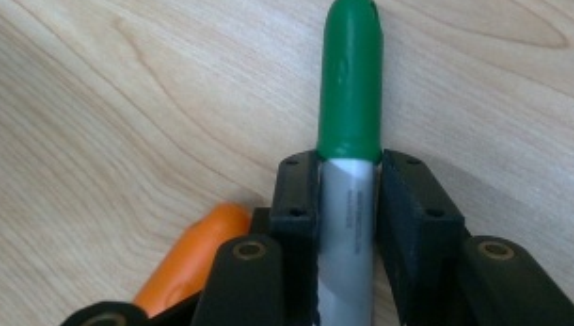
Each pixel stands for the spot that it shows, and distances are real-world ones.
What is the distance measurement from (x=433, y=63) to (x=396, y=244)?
0.060 metres

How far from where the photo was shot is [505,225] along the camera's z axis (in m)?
0.105

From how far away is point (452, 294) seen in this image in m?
0.073

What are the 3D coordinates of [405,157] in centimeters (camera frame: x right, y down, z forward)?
(2.7, -0.1, 9.0)

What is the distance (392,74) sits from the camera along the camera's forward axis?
0.117 m

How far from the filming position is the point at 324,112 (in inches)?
3.69

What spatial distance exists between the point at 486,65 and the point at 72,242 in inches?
5.16

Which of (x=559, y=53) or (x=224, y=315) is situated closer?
(x=224, y=315)

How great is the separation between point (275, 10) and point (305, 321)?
92 millimetres

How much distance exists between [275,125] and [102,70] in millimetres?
60

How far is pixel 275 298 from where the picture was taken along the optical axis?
2.38 inches

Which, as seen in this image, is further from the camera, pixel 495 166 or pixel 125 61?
pixel 125 61

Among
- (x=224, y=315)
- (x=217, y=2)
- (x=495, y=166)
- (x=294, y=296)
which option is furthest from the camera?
(x=217, y=2)

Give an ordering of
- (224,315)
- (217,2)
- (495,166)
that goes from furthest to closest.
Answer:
1. (217,2)
2. (495,166)
3. (224,315)

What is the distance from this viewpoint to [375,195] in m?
0.092

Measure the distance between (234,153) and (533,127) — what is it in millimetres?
84

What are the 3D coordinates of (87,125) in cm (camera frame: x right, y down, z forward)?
(-6.2, -1.2, 13.0)

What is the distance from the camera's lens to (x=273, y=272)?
6.6cm

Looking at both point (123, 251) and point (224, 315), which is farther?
point (123, 251)

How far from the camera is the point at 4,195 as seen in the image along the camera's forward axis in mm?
131

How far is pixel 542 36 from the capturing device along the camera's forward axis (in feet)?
0.366

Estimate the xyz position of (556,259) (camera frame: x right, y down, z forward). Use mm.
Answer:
(69, 25, 101)

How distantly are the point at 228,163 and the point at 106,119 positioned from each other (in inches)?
1.66
